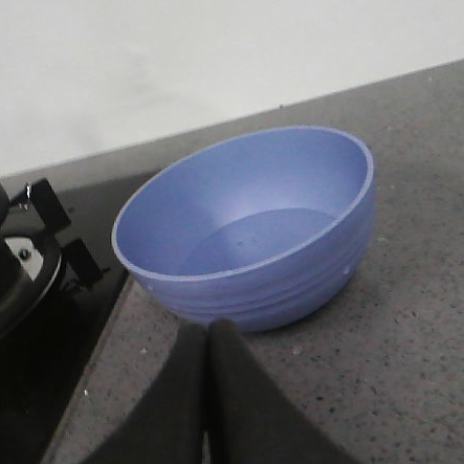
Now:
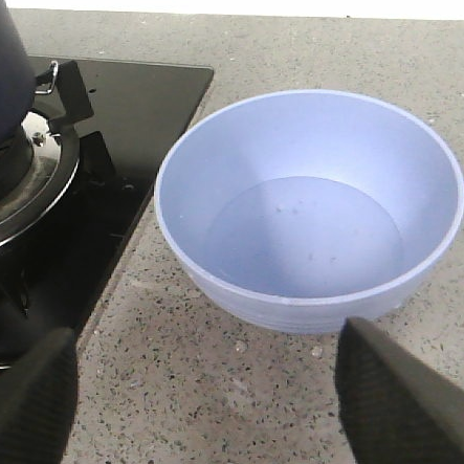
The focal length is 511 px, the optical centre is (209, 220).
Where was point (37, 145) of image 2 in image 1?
[23, 259]
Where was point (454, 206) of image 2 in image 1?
[366, 170]
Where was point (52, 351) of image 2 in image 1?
on the gripper
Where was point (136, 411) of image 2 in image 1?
hidden
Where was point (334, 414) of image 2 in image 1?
[323, 397]
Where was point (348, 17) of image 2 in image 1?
[281, 106]
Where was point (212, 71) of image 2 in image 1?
hidden
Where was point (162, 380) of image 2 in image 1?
hidden
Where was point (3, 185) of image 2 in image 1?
out of view
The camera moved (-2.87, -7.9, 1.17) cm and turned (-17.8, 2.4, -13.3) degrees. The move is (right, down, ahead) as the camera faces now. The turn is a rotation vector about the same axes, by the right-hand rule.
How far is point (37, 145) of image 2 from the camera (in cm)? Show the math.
In image 1: (23, 259)
Lens distortion: small
Without the rotation = (23, 259) rotated by (17.8, -2.4, 13.3) degrees = (5, 49)
Disparity in y = 49 − 145 = -96 px
Pixels from centre = 49 − 220 = -171 px
Depth = (focal length × move down − pixels from centre × move ahead) / disparity = (511 × (-7.9) − (-171) × 1.17) / (-96) = (-4036.9 − (-200.07)) / (-96) = -3836.83 / (-96) = 40.0 cm
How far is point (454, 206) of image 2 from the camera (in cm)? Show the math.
In image 1: (366, 170)
Lens distortion: small
Without the rotation = (366, 170) rotated by (17.8, -2.4, 13.3) degrees = (380, 41)
Disparity in y = 41 − 206 = -165 px
Pixels from centre = 41 − 220 = -179 px
Depth = (focal length × move down − pixels from centre × move ahead) / disparity = (511 × (-7.9) − (-179) × 1.17) / (-165) = (-4036.9 − (-209.43)) / (-165) = -3827.47 / (-165) = 23.2 cm
